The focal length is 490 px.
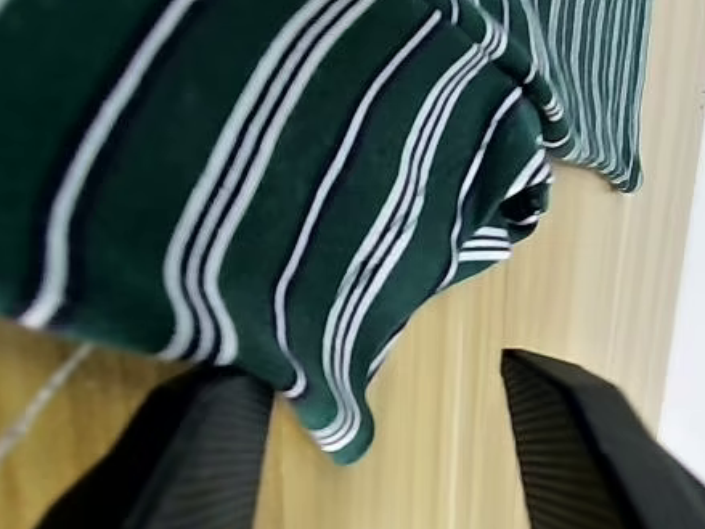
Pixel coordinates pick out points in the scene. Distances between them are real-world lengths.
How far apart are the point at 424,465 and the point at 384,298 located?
8.6 centimetres

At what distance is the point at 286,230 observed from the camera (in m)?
0.101

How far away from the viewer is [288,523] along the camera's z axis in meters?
0.125

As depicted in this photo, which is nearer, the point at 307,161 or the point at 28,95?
the point at 28,95

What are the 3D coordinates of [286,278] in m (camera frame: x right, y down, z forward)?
(-0.014, 0.003, 0.103)

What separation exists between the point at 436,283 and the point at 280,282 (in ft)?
0.214

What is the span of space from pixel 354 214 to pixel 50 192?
6.1 cm

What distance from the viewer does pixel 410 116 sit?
0.405 feet

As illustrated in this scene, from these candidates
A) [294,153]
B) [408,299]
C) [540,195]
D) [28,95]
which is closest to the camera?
[28,95]

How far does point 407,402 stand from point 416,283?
0.048m

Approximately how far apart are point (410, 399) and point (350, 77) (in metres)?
0.107

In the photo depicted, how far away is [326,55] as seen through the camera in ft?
0.332

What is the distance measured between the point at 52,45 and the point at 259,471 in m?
0.075

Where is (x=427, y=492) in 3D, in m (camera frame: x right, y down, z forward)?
(0.030, 0.090, 0.184)

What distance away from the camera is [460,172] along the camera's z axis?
149 mm

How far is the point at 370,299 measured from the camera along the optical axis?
0.417ft

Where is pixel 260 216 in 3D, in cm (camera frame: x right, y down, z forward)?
(-1.8, -0.9, 9.5)

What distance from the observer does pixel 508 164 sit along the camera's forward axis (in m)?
0.162

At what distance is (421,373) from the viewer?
17.1cm

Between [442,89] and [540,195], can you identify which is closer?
[442,89]

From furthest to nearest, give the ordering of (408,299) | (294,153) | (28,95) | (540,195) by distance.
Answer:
(540,195)
(408,299)
(294,153)
(28,95)

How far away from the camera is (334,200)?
11.0 cm
